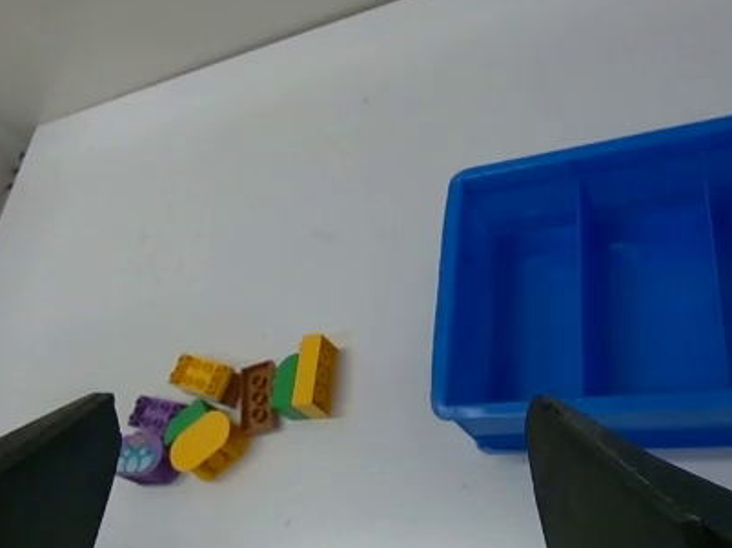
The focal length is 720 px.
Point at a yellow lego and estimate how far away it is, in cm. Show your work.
Position in the image: (314, 394)
Edges: (309, 418), (321, 335)
Span in pixels = sqrt((321 - 309)^2 + (418 - 335)^2) = 84 px
True span: about 6.9 cm
Distance = focal length * true span / span in pixels = 720 * 6.9 / 84 = 59.1 cm
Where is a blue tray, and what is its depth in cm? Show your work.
Position in the image: (701, 281)
Edges: (670, 130), (677, 445)
Span in pixels = sqrt((677 - 670)^2 + (445 - 130)^2) = 315 px
True span: about 20.5 cm
Distance = focal length * true span / span in pixels = 720 * 20.5 / 315 = 46.9 cm
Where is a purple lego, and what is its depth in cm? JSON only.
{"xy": [152, 416], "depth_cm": 65.8}
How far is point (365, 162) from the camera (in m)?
0.706
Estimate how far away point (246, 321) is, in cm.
68.4
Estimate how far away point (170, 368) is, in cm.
70.2
